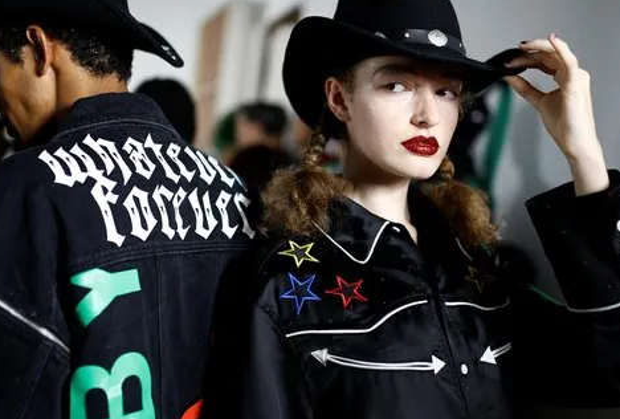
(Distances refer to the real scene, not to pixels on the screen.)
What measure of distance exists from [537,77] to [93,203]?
161 cm

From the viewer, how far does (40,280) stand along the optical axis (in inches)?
39.6

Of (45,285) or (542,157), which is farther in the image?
(542,157)

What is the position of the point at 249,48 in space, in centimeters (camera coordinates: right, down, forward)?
(-46, -122, 554)

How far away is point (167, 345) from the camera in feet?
3.84

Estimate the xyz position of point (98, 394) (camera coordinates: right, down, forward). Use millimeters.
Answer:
(-305, 267, 1051)

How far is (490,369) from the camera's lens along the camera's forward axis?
1.25 meters

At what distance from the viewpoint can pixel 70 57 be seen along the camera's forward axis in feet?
4.03

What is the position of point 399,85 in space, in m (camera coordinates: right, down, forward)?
(0.15, -0.21, 1.25)

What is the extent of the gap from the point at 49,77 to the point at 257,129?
231cm

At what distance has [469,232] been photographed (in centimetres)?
141

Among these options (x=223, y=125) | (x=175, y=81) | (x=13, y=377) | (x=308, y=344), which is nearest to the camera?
(x=13, y=377)

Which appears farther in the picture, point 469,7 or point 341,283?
point 469,7

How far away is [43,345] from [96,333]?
0.08 meters

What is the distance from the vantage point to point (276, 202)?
1290mm

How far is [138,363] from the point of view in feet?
3.63

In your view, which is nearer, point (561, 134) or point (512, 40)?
point (561, 134)

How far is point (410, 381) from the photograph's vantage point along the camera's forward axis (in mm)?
1170

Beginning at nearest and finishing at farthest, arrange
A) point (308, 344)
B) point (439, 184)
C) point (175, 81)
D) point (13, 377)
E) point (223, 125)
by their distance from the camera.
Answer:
point (13, 377) → point (308, 344) → point (439, 184) → point (175, 81) → point (223, 125)

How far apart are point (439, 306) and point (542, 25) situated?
62.1 inches

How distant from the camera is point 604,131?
2.21 m

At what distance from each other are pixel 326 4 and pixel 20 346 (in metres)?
3.78

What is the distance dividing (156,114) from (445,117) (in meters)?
0.51
